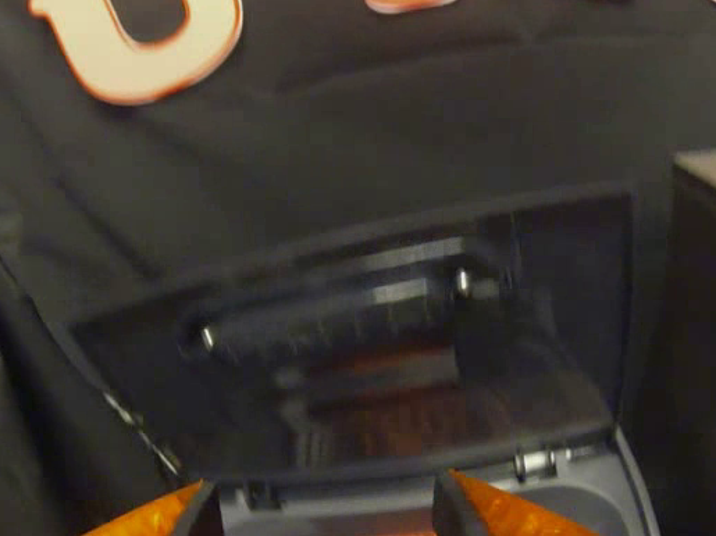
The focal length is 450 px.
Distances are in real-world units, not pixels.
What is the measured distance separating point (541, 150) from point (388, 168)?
0.210 meters

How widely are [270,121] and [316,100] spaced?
6.8cm

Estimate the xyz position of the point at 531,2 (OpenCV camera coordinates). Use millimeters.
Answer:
(230, -394, 440)

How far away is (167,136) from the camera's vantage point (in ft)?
1.860

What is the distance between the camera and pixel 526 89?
503 mm

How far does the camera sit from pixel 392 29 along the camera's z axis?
477 millimetres

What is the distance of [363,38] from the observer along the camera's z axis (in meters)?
0.485

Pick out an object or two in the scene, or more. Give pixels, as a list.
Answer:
- dark see-through lid [366,345]

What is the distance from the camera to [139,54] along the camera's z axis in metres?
0.494

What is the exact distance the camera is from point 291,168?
0.585 metres

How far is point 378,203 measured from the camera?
603 millimetres

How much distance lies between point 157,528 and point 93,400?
0.788m

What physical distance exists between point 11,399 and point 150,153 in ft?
1.706

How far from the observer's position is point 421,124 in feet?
1.777

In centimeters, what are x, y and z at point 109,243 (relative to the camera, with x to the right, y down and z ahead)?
(-41.3, -5.2, 66.6)
